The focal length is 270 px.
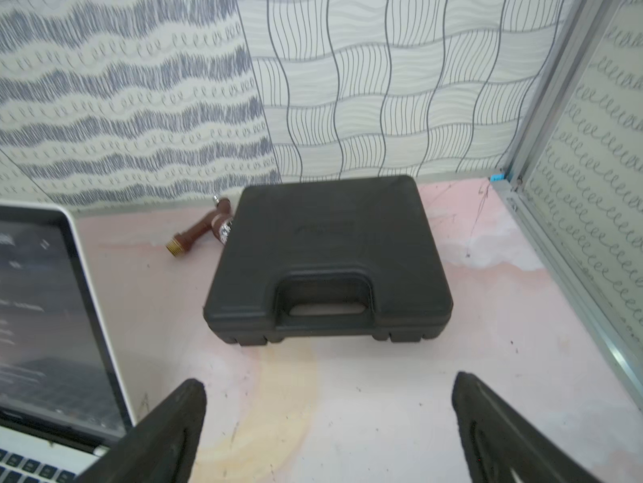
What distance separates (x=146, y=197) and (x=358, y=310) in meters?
0.420

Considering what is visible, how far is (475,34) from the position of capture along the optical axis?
0.325 meters

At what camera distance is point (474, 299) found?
0.966 ft

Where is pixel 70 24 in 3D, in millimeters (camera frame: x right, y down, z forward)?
(-289, -233, 311)

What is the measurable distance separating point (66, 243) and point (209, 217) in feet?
0.743

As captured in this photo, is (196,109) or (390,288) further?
(196,109)

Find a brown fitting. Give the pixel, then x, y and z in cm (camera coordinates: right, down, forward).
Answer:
(202, 228), at (-16.8, -1.8, 38.4)

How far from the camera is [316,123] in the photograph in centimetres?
39.7

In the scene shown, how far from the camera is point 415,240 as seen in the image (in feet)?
0.893

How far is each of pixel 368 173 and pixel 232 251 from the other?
26.8 centimetres

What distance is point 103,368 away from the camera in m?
0.204

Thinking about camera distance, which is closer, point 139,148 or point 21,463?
point 21,463

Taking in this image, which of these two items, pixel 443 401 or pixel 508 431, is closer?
pixel 508 431

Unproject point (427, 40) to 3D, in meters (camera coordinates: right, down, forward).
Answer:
(0.133, -0.233, 0.329)

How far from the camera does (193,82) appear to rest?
0.354 m

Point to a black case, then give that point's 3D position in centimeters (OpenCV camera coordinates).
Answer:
[328, 254], at (0.8, 1.2, 27.3)

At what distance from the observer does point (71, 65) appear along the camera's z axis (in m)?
0.339

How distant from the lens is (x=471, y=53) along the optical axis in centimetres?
34.0

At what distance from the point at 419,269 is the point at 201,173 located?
372mm
